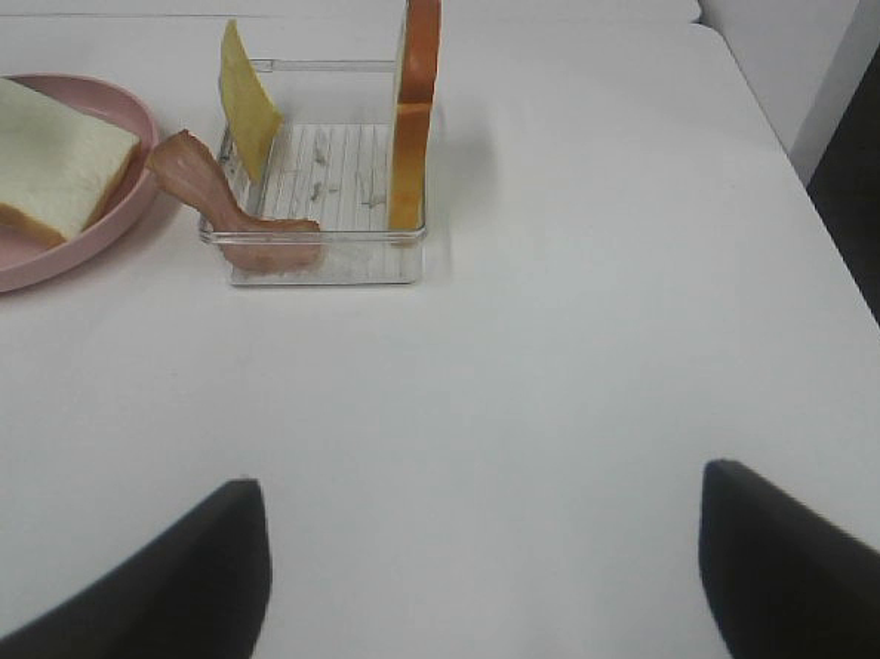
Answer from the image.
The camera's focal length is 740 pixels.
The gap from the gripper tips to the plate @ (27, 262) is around 0.41 m.
